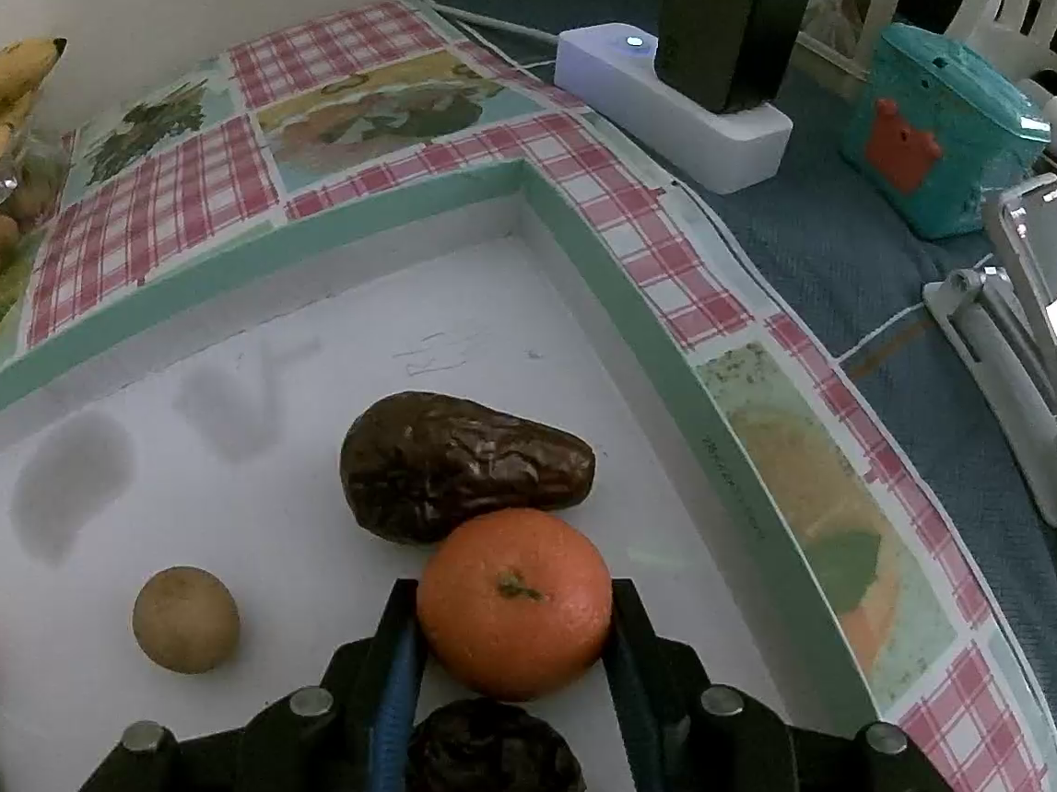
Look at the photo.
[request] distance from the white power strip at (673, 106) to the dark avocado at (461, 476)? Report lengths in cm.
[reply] 18.2 cm.
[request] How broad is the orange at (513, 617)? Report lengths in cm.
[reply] 3.7 cm.
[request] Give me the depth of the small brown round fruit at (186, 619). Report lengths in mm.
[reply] 107 mm.
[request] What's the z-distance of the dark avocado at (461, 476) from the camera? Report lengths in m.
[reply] 0.115 m.
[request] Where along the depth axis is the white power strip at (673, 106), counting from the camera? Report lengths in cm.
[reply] 19.2 cm.
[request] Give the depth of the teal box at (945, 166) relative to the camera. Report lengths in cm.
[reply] 16.6 cm.
